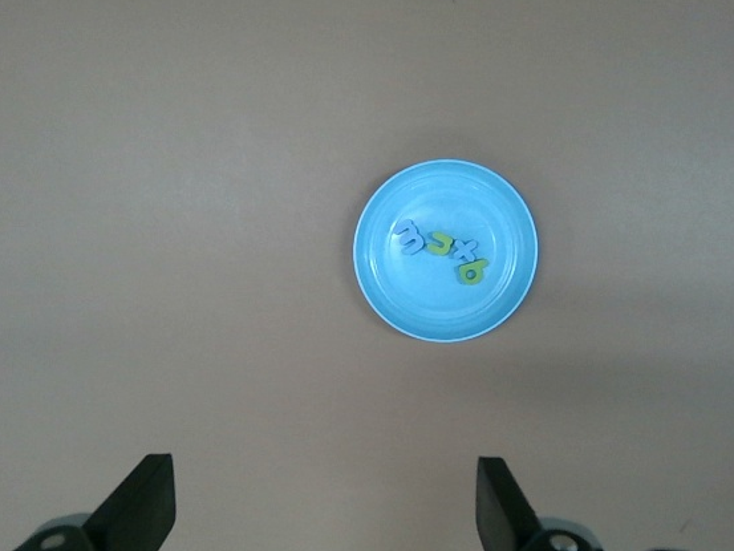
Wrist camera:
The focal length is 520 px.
Find the distance between pixel (328, 493) and the camera.
=> About 24.4 inches
Locate a blue plate with one point.
=> (446, 316)
